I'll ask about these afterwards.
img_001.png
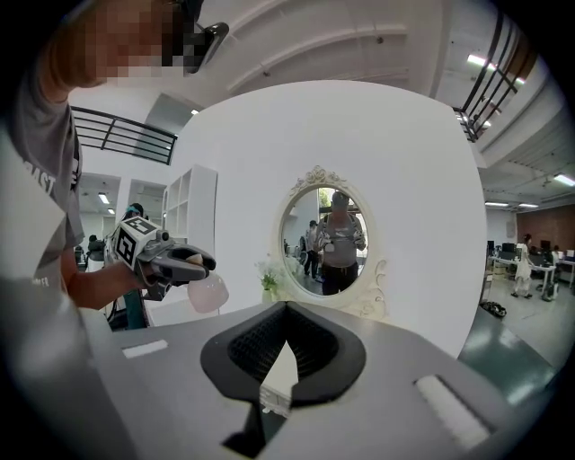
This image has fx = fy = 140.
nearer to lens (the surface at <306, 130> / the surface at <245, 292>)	The surface at <306, 130>.
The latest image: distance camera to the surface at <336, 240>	66.2 cm.
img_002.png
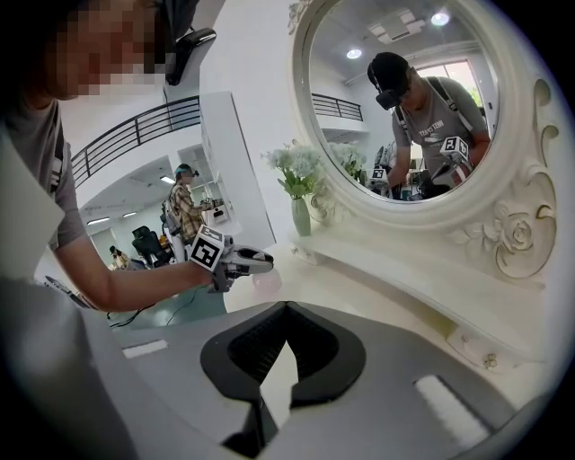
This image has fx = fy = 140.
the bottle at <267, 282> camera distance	34.3 cm.
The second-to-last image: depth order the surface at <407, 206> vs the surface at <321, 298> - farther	The surface at <321, 298>.
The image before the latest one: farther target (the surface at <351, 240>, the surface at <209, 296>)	The surface at <351, 240>.
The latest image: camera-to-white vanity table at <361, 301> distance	29.6 cm.
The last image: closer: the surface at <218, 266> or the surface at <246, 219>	The surface at <218, 266>.
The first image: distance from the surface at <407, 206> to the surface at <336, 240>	37.9 cm.
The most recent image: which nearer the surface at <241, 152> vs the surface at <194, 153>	The surface at <241, 152>.
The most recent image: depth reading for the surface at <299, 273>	44.8 cm.
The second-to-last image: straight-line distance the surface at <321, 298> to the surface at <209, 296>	62.5 cm.
